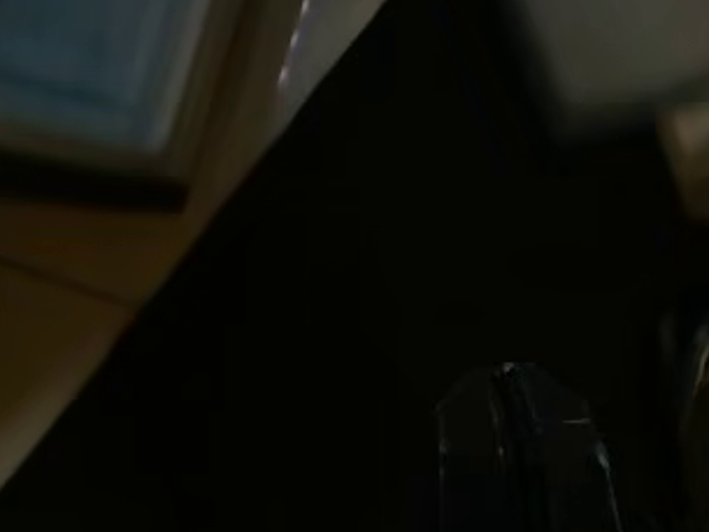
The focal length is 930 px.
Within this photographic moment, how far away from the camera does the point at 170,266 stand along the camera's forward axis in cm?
65.2

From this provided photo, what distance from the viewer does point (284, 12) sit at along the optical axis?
633 millimetres

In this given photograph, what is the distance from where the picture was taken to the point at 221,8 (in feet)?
2.036

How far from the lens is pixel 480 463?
81 mm

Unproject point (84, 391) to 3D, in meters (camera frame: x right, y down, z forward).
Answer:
(-0.193, 0.091, 0.689)

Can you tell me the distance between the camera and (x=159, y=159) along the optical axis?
61.1cm

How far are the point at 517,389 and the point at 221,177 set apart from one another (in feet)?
1.868

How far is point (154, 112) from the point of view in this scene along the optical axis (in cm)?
59.3

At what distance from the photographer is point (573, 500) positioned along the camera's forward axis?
76 mm

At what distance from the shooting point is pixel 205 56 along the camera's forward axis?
2.040 feet

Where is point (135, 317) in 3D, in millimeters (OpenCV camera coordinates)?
(-151, 36, 667)

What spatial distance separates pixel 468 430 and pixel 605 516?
0.052 feet

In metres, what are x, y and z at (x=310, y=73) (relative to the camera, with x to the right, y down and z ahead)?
(-0.027, -0.129, 0.630)

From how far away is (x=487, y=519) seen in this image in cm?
7.6
